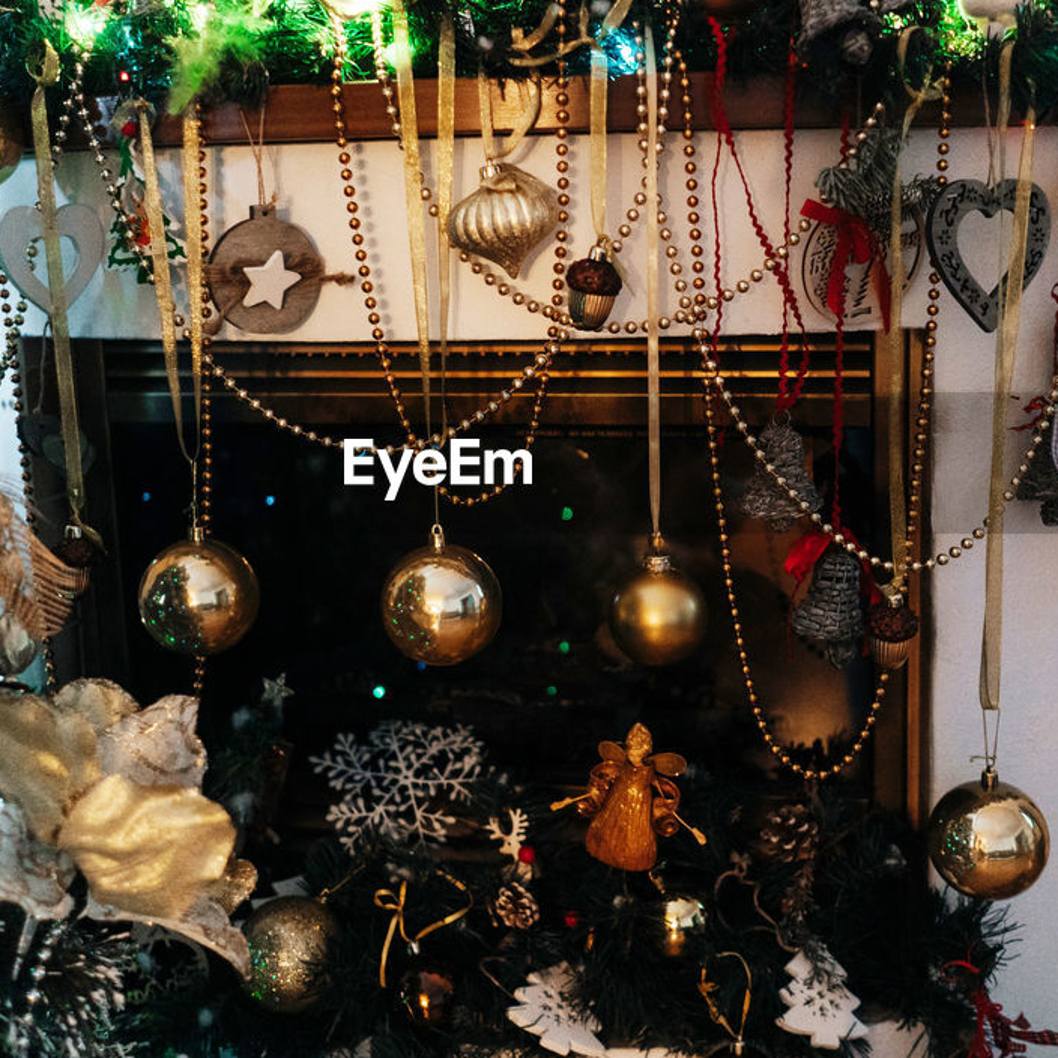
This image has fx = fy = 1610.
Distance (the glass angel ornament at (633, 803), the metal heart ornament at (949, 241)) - 391 millimeters
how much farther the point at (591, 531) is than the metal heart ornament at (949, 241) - 169 millimeters
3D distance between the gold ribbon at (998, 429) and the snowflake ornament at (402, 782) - 452 millimeters
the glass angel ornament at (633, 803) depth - 1004 millimeters
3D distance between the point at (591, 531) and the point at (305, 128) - 326 millimeters
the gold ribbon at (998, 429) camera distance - 961 millimeters
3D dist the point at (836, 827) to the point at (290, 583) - 409 millimeters
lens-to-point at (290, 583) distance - 1134 millimeters
